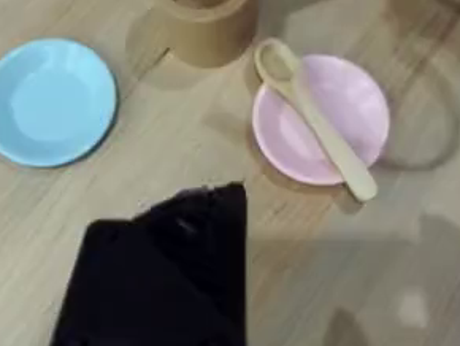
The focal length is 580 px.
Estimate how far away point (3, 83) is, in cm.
34.2
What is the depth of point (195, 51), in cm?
33.4
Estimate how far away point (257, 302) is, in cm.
31.8
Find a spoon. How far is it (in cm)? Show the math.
Location: (278, 62)
Opposite edges: (260, 43), (376, 190)
Size in pixels = sqrt((376 - 260)^2 + (190 - 43)^2) = 187 px
Actual size: about 10.8 cm
Depth = focal length * actual size / size in pixels = 580 * 10.8 / 187 = 33.5 cm
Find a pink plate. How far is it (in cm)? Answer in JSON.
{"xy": [345, 91], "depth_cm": 34.3}
